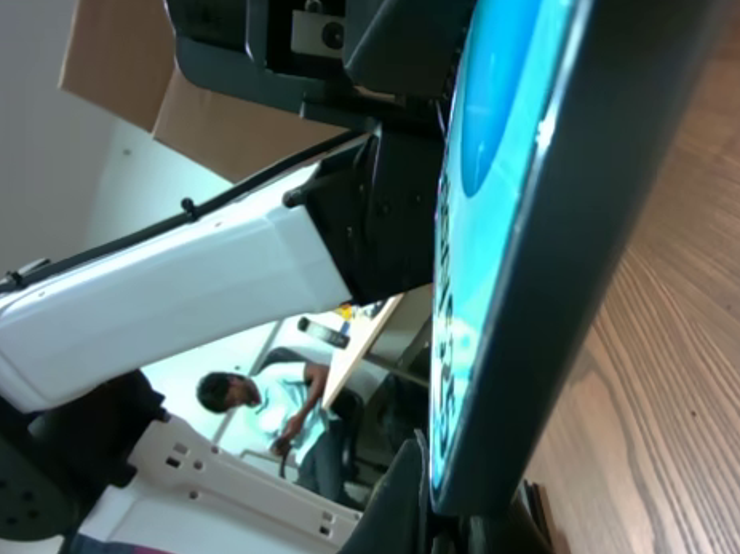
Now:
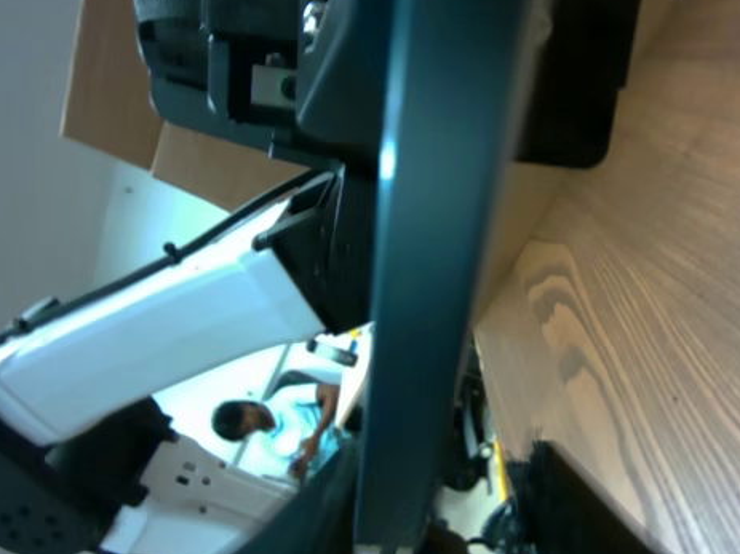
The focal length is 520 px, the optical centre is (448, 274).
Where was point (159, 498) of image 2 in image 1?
[146, 480]
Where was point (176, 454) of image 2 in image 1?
[167, 434]
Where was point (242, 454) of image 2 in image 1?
[225, 427]
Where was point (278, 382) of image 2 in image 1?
[267, 358]
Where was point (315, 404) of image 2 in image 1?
[303, 383]
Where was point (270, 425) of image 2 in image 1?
[256, 400]
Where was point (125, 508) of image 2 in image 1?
[110, 489]
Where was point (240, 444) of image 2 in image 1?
[224, 417]
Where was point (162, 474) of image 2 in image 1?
[151, 455]
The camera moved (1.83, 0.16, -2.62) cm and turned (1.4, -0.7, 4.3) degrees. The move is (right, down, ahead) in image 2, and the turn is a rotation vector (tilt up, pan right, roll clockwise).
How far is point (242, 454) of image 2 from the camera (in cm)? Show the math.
Same point in image 1: (225, 427)
Lens distortion: small
Without the rotation = (225, 427) rotated by (-1.4, 0.7, -4.3) degrees = (243, 456)
Disparity in y = 456 - 454 = 2 px, too small to triangulate
Estimated depth ~ 285.4 cm
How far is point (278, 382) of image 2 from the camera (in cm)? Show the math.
Same point in image 1: (267, 358)
Lens distortion: small
Without the rotation = (267, 358) rotated by (-1.4, 0.7, -4.3) degrees = (281, 384)
Disparity in x = 281 - 278 = 3 px, too small to triangulate
Estimated depth ~ 295.0 cm
